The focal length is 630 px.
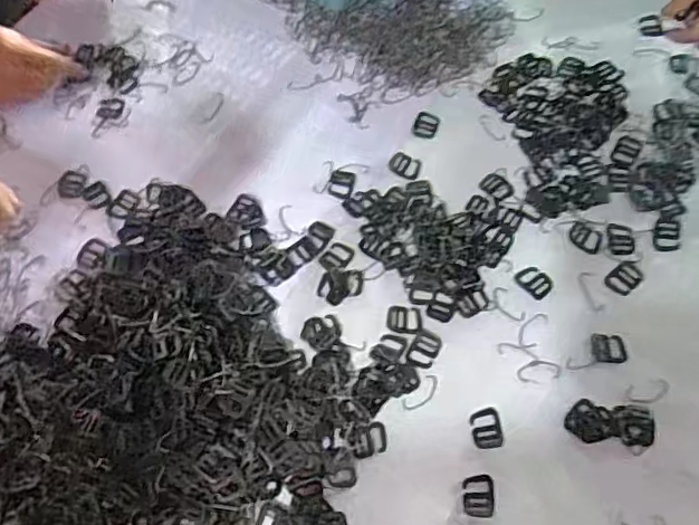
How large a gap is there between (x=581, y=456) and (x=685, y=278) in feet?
0.65

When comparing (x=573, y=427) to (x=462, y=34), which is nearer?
(x=573, y=427)

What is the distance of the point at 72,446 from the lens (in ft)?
1.76

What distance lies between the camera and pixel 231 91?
733 mm

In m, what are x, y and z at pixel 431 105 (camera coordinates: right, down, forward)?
(0.091, -0.173, 0.701)

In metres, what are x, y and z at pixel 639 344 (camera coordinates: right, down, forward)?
(0.259, 0.073, 0.567)

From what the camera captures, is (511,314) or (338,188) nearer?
(511,314)

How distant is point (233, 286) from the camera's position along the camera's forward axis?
0.60 meters

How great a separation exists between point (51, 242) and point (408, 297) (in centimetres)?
36.8

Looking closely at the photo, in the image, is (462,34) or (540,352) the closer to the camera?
(540,352)

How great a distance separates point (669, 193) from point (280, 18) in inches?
19.15

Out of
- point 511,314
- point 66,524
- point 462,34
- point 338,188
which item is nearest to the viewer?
point 66,524

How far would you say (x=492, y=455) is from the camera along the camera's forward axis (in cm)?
53.6

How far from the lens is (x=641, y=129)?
2.198ft

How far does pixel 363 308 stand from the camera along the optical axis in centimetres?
59.9

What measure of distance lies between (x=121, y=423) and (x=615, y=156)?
1.783ft

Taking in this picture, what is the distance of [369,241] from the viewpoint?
0.63 meters

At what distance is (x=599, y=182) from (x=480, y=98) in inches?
6.22

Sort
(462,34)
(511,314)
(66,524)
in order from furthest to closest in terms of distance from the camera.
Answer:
(462,34), (511,314), (66,524)

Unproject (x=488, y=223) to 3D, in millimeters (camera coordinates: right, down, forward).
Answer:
(138, -38, 628)

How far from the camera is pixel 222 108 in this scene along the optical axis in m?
0.72

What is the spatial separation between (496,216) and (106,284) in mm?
386

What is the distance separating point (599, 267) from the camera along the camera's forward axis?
0.60 m
